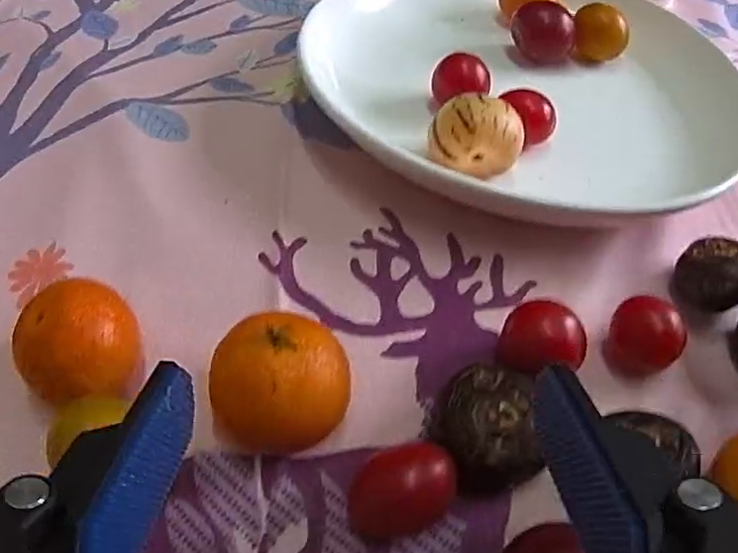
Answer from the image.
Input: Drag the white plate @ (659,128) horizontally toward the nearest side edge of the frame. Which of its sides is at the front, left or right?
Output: Right.
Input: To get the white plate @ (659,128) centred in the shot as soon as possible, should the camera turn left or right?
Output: Right.
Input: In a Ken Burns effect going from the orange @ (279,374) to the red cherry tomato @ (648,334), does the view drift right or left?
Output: Right.
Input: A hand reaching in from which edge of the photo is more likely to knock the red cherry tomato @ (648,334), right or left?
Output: Right.
